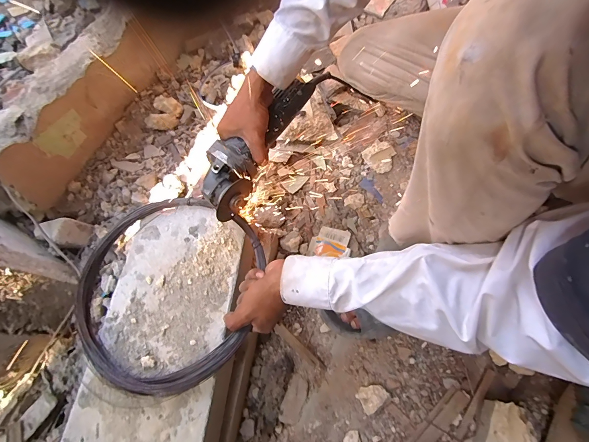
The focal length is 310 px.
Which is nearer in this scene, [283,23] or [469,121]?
[469,121]

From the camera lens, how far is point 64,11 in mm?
910

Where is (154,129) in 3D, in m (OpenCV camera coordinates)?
(-0.346, -0.225, 0.771)

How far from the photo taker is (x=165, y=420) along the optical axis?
1.369 feet

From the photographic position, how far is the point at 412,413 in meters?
0.51

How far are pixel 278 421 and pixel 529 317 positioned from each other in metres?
0.43

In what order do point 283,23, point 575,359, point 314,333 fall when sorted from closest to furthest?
point 575,359 → point 283,23 → point 314,333

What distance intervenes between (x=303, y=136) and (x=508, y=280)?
538mm

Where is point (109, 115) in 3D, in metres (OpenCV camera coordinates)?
(-0.432, -0.246, 0.727)

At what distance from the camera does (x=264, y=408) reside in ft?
1.66

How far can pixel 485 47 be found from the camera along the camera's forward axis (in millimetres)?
176

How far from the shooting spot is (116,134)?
0.77 metres

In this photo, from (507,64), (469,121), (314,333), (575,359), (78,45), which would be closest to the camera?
(507,64)

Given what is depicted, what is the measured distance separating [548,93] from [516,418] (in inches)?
18.65

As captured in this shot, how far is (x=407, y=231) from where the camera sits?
400 millimetres

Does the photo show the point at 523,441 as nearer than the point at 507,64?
No

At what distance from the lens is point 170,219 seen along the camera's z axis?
0.55m

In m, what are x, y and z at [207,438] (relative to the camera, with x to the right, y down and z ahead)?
(-0.116, 0.293, 0.419)

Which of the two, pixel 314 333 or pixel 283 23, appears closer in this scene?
pixel 283 23

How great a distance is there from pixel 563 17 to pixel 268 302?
0.37 m

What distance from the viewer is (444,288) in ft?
1.01

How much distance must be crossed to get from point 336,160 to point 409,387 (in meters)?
0.47

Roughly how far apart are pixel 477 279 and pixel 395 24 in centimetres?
44.6
